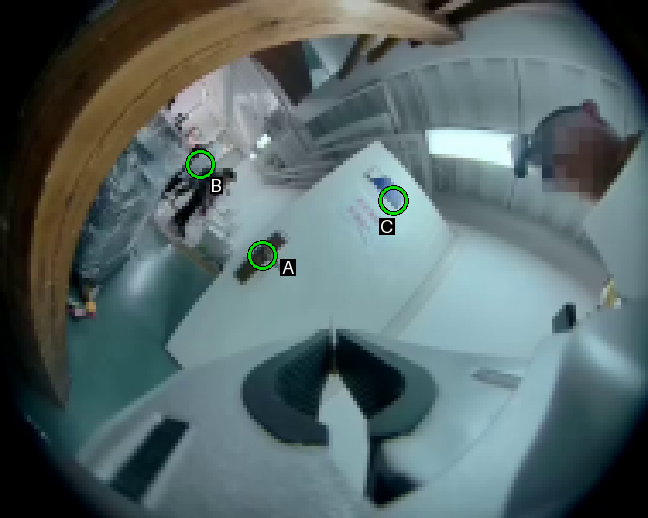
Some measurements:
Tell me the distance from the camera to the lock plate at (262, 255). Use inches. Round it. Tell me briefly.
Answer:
Maybe 29 in.
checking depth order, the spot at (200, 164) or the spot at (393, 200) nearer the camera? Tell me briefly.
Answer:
Pretty sure it's the spot at (393, 200).
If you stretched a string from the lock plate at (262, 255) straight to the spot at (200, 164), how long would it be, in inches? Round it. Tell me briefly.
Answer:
They're about 96 in apart.
